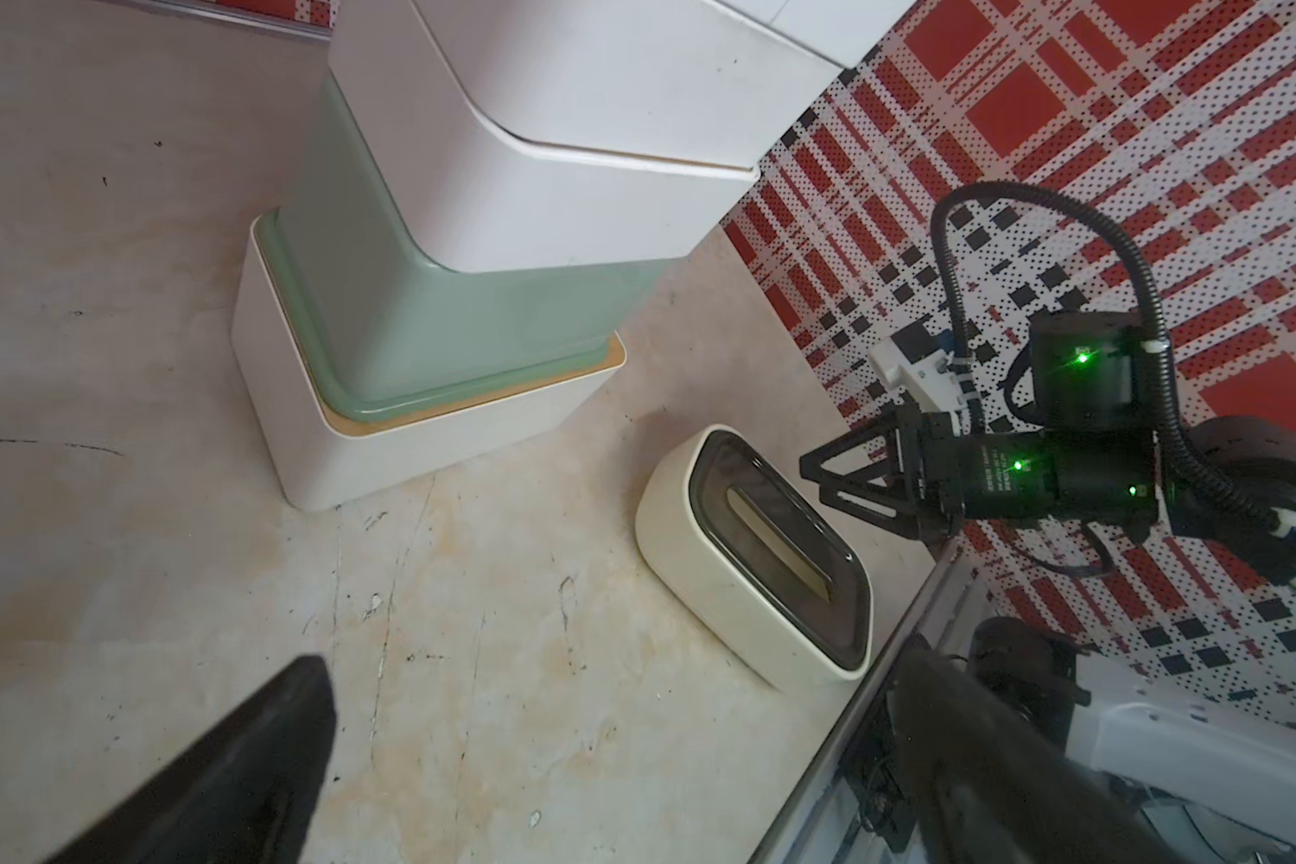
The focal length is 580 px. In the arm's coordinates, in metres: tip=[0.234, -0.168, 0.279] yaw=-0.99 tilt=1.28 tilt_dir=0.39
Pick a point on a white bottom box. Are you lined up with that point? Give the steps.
White bottom box: pixel (337, 458)
Spot straight below the gripper: (293, 851)
Error right in the image ≈ -0.042 m (as if seen from straight overhead; perspective puts the point's pixel right of the landing spot)
Error up in the image ≈ 0.135 m
Image right, in the arm's axes = (cos(yaw), sin(yaw)) = (cos(-0.99), sin(-0.99)) = (0.549, -0.836)
Image up, in the arm's axes = (-sin(yaw), cos(yaw)) = (0.836, 0.549)
Move = error right × image right + error up × image up = -0.042 × (0.549, -0.836) + 0.135 × (0.836, 0.549) = (0.090, 0.109) m
Goal = tip + move = (0.234, -0.168) + (0.090, 0.109) = (0.324, -0.059) m
Distance to move = √(0.090² + 0.109²) = 0.141 m
Lined up (within 0.02 m)? 0.141 ≥ 0.02, so no
